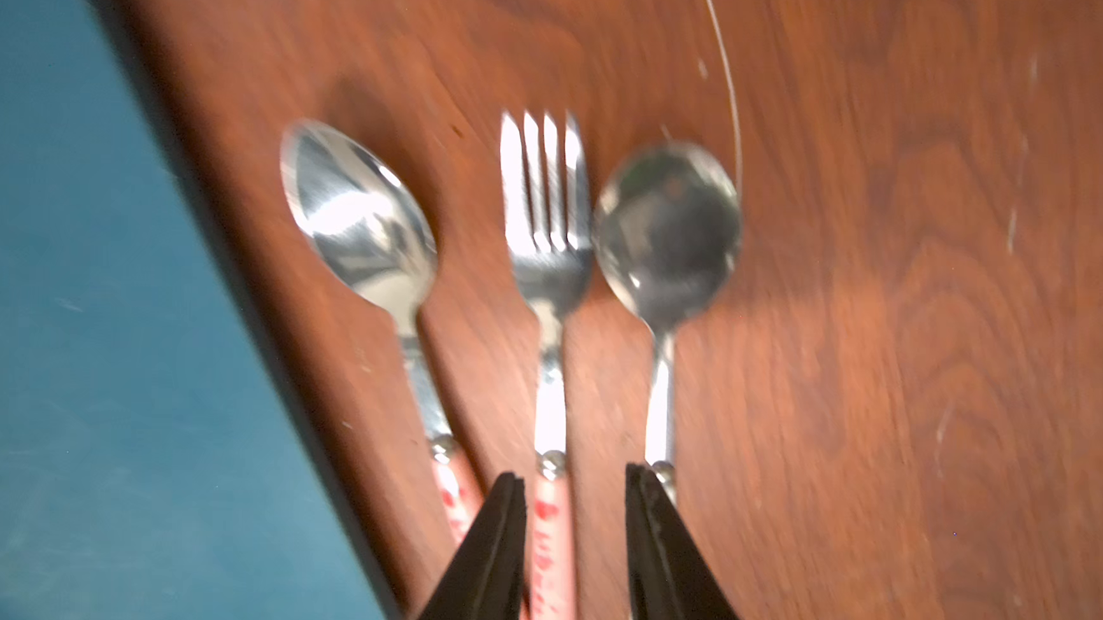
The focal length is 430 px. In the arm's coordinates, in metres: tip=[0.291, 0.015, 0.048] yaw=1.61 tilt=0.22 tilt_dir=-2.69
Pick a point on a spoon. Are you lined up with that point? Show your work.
Spoon: pixel (670, 222)
Going straight down, the gripper lands at: (597, 399)
Error right in the picture ≈ 0.017 m
Error up in the picture ≈ 0.055 m
Picture right, in the arm's axes = (cos(yaw), sin(yaw)) = (cos(1.61), sin(1.61)) = (-0.039, 0.999)
Picture up, in the arm's axes = (-sin(yaw), cos(yaw)) = (-0.999, -0.039)
Move = error right × picture right + error up × picture up = 0.017 × (-0.039, 0.999) + 0.055 × (-0.999, -0.039) = (-0.056, 0.015) m
Goal = tip + move = (0.291, 0.015) + (-0.056, 0.015) = (0.235, 0.030) m
Distance to move = √((-0.056)² + 0.015²) = 0.058 m
Lined up (within 0.02 m)? 0.058 ≥ 0.02, so no
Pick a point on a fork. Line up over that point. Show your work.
Fork: pixel (546, 235)
Going straight down, the gripper lands at: (597, 399)
Error right in the picture ≈ -0.014 m
Error up in the picture ≈ 0.049 m
Picture right, in the arm's axes = (cos(yaw), sin(yaw)) = (cos(1.61), sin(1.61)) = (-0.039, 0.999)
Picture up, in the arm's axes = (-sin(yaw), cos(yaw)) = (-0.999, -0.039)
Move = error right × picture right + error up × picture up = -0.014 × (-0.039, 0.999) + 0.049 × (-0.999, -0.039) = (-0.048, -0.016) m
Goal = tip + move = (0.291, 0.015) + (-0.048, -0.016) = (0.243, -0.001) m
Distance to move = √((-0.048)² + (-0.016)²) = 0.051 m
Lined up to begin with (within 0.02 m)? 0.051 ≥ 0.02, so no
